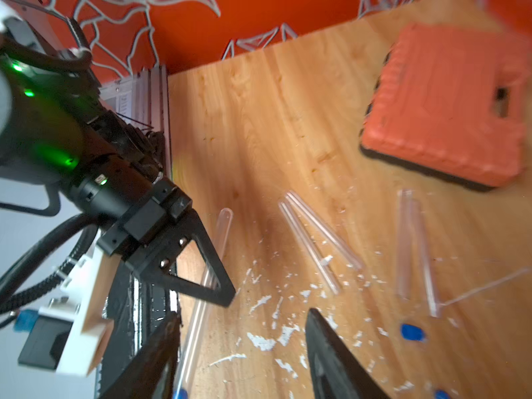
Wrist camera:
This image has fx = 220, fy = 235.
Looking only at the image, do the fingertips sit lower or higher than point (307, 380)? higher
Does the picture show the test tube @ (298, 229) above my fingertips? yes
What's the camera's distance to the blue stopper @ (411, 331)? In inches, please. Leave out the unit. 10.9
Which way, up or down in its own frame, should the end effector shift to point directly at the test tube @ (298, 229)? down
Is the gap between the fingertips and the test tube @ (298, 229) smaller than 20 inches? yes
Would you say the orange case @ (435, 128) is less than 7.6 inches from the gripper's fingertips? no
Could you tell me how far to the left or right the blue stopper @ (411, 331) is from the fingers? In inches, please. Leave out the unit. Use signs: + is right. +8.1
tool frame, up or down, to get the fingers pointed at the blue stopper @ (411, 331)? down
